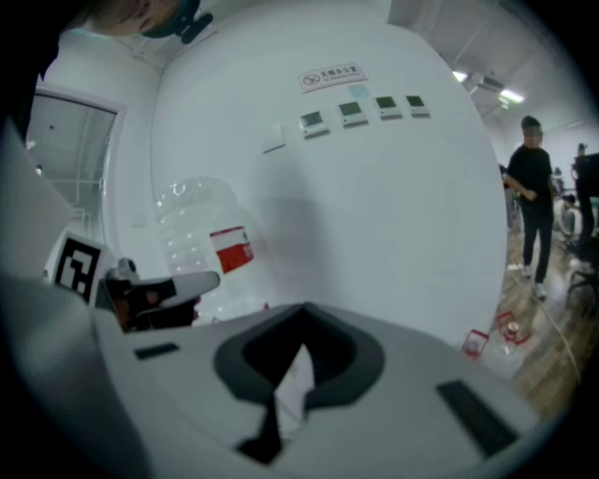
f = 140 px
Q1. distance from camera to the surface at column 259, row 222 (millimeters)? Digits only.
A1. 477

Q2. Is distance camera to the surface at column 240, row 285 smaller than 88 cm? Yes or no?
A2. Yes

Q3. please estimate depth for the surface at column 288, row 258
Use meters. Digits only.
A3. 0.471

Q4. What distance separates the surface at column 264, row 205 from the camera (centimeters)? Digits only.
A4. 46.5

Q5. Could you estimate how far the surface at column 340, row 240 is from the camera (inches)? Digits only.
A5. 16.9

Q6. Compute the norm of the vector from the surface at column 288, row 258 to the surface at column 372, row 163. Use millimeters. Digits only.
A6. 409

